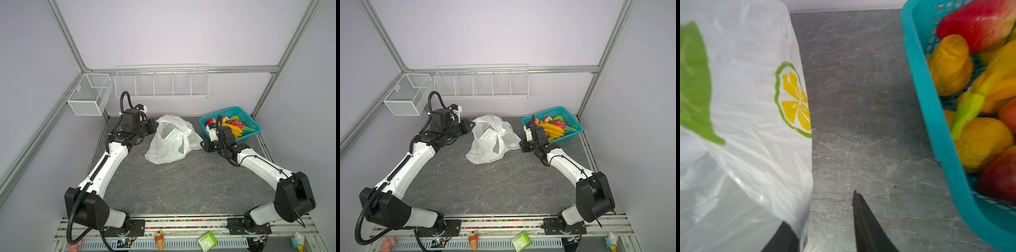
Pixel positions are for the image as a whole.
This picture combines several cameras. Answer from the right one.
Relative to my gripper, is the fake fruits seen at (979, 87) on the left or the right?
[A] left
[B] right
B
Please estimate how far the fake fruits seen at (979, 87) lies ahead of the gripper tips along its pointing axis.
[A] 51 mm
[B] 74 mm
B
